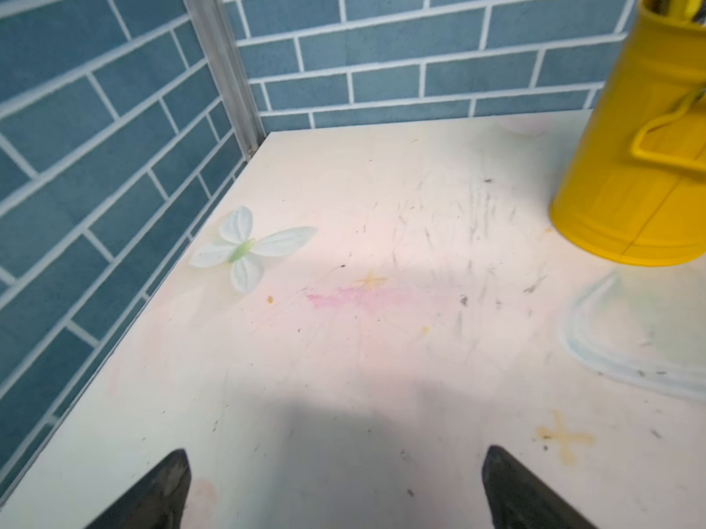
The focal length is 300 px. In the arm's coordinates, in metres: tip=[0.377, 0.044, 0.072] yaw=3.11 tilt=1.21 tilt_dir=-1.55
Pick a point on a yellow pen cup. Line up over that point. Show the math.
Yellow pen cup: pixel (655, 160)
Spot straight below the gripper: (355, 492)
Gap right in the image ≈ 0.162 m
Gap up in the image ≈ 0.116 m
Image right, in the arm's axes = (cos(yaw), sin(yaw)) = (cos(3.11), sin(3.11)) = (-1.000, 0.032)
Image up, in the arm's axes = (-sin(yaw), cos(yaw)) = (-0.032, -1.000)
Move = gap right × image right + gap up × image up = 0.162 × (-1.000, 0.032) + 0.116 × (-0.032, -1.000) = (-0.166, -0.111) m
Goal = tip + move = (0.377, 0.044) + (-0.166, -0.111) = (0.211, -0.067) m
Distance to move = √((-0.166)² + (-0.111)²) = 0.200 m
Lined up already (within 0.02 m)? 0.200 ≥ 0.02, so no
